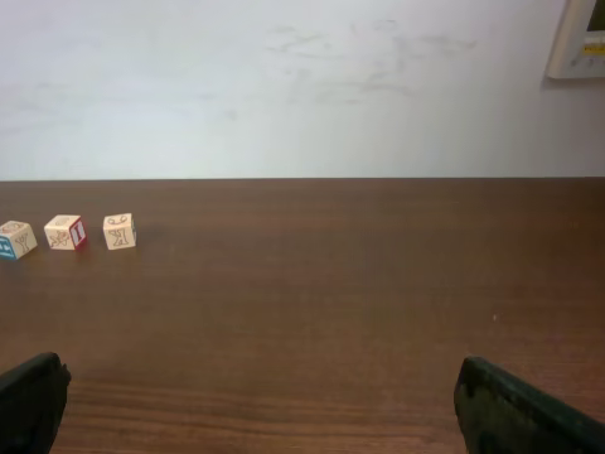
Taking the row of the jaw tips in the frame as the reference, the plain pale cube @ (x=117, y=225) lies above it.
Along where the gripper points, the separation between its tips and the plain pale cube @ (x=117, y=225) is 342 mm.
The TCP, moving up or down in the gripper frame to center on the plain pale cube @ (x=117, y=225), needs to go 118 mm down.
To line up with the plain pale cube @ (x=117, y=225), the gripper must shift left.
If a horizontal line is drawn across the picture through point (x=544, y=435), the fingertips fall above it.
